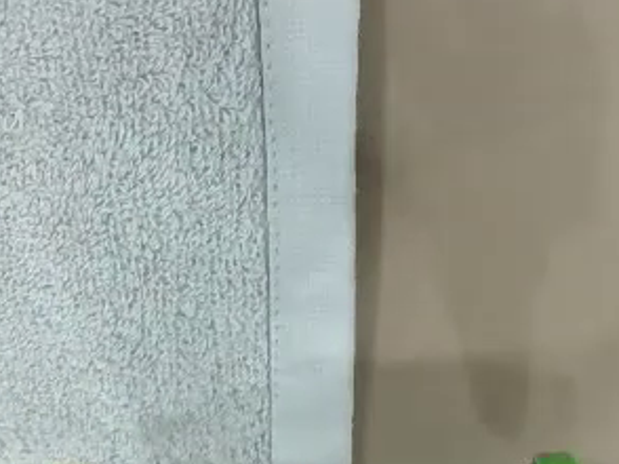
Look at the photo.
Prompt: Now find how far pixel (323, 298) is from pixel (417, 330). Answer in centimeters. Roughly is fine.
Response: 2

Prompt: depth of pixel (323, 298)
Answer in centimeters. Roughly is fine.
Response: 15

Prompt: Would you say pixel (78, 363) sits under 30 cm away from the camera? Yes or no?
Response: Yes

